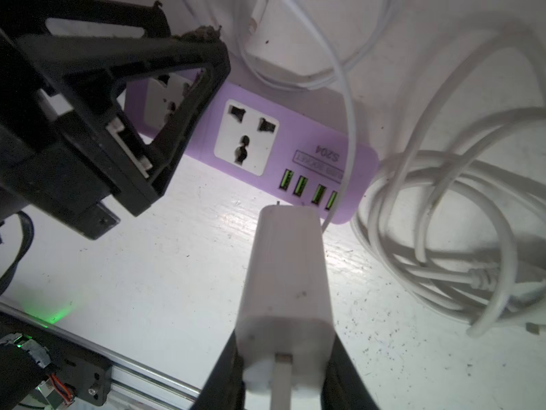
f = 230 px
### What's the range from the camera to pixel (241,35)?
15.0 centimetres.

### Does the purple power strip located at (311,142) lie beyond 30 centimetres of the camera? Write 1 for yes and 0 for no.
0

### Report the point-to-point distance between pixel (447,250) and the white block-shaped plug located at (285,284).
15.6 centimetres.

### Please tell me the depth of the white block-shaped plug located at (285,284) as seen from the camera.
7.0 centimetres.

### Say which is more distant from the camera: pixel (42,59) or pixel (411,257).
Pixel (411,257).

